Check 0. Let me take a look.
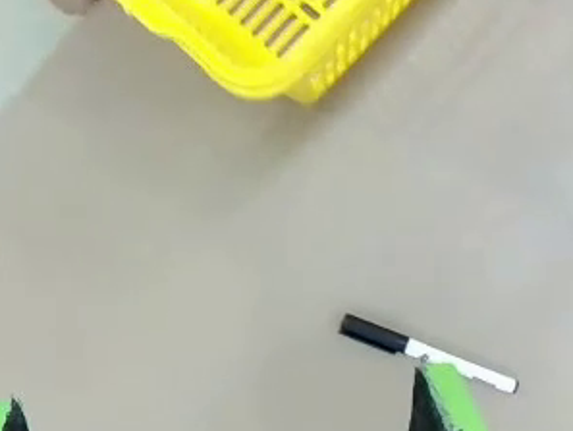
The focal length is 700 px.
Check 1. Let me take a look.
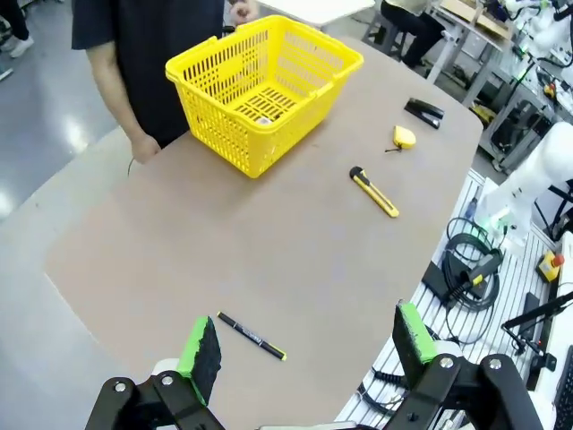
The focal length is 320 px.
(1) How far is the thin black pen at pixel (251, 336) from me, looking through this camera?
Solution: ~503 millimetres
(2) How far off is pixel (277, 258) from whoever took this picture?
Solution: ~586 millimetres
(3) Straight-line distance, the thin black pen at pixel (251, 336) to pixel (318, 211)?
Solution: ~283 millimetres
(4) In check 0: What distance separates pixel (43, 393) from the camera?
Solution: ~544 millimetres
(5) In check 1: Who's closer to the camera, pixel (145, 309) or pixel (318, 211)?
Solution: pixel (145, 309)
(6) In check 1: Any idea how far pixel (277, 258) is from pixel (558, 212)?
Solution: ~2416 millimetres
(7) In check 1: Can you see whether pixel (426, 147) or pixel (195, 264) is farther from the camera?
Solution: pixel (426, 147)
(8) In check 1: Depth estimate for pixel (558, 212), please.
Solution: ~1810 millimetres
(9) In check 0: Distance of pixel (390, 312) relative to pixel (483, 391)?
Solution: ~91 millimetres
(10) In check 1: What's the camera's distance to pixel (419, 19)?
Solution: ~2353 millimetres
